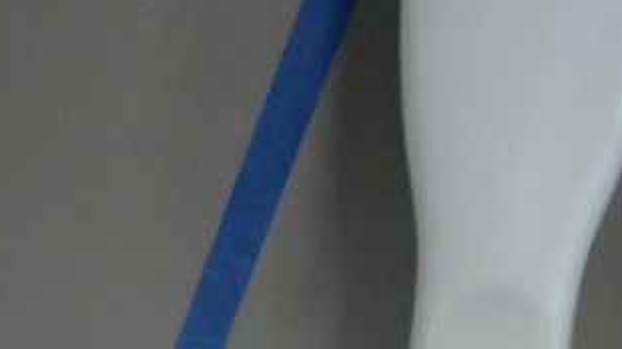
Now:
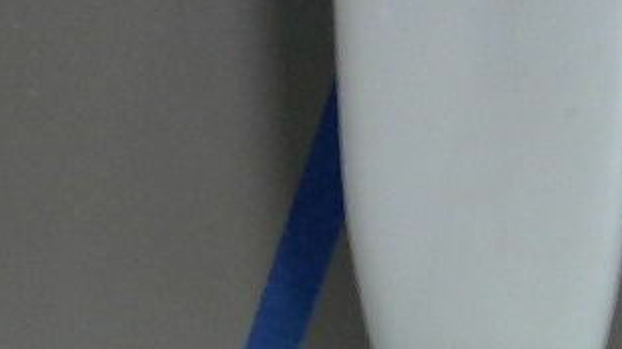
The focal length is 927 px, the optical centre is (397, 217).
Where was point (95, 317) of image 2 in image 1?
[84, 181]
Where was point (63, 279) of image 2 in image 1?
[55, 144]
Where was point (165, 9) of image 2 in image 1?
out of view
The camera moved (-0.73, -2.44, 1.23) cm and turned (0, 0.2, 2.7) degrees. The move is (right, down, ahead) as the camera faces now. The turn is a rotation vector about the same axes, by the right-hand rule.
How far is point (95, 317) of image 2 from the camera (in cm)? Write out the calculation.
In image 1: (84, 181)
Lens distortion: small
Corrected for the turn = (84, 181) rotated by (0, -0.2, -2.7) degrees = (79, 196)
Shift in y = 196 - 317 = -121 px
Pixels from centre = 196 - 217 = -21 px
Depth = (focal length * move down - pixels from centre * move ahead) / shift = (927 * (-2.44) - (-21) * 1.23) / (-121) = (-2261.88 - (-25.83)) / (-121) = -2236.05 / (-121) = 18.5 cm
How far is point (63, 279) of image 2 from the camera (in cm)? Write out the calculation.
In image 1: (55, 144)
Lens distortion: small
Corrected for the turn = (55, 144) rotated by (0, -0.2, -2.7) degrees = (48, 160)
Shift in y = 160 - 279 = -119 px
Pixels from centre = 160 - 217 = -57 px
Depth = (focal length * move down - pixels from centre * move ahead) / shift = (927 * (-2.44) - (-57) * 1.23) / (-119) = (-2261.88 - (-70.11)) / (-119) = -2191.77 / (-119) = 18.4 cm
